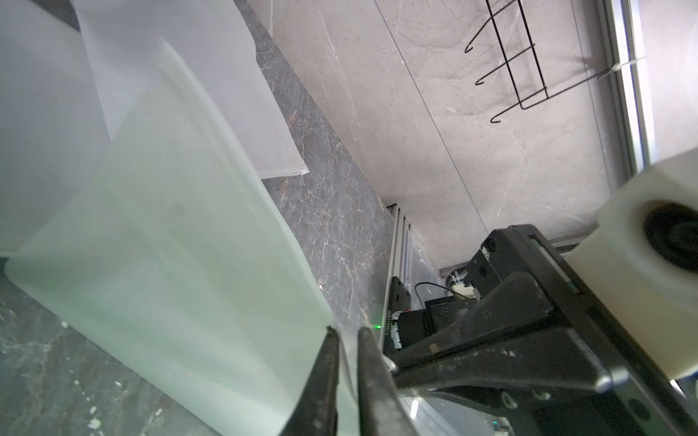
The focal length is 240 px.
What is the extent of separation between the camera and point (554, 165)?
0.538 meters

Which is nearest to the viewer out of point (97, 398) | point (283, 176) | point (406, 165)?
point (97, 398)

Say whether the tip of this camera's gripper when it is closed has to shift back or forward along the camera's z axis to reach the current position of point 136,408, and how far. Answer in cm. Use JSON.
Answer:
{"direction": "forward", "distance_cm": 6.9}

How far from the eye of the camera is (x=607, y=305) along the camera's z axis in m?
0.103

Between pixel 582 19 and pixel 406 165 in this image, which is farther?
pixel 406 165

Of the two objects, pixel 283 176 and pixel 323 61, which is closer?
pixel 283 176

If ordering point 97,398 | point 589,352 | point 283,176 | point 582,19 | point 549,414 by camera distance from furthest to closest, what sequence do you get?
point 582,19, point 283,176, point 97,398, point 549,414, point 589,352

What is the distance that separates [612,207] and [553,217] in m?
0.686

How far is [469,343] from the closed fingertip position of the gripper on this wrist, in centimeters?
4.8

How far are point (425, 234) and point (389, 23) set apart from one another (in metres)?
0.509

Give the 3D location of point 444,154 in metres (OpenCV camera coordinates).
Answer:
(0.228, -0.119, 0.580)

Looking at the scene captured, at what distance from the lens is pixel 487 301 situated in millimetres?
104

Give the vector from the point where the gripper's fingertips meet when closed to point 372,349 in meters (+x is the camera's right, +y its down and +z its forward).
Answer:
(0.008, -0.006, -0.012)

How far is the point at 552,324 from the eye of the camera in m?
0.097

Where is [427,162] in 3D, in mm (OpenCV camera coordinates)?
(195, -105, 603)

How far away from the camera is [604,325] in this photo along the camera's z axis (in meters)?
0.099

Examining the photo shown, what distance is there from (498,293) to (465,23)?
49.5 centimetres

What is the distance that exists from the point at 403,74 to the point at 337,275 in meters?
0.399

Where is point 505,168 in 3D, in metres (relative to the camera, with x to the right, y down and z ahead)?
(0.364, -0.087, 0.565)

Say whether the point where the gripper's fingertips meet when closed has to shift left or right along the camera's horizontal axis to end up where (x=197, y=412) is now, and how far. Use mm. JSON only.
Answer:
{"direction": "left", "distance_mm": 116}

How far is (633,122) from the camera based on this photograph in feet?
1.436

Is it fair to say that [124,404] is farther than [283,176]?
No

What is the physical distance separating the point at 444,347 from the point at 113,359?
0.694 ft

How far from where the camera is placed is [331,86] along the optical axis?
548 millimetres

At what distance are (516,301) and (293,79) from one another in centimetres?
49.3

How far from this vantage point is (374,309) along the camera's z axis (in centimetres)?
42.8

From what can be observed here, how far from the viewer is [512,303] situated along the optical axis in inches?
3.97
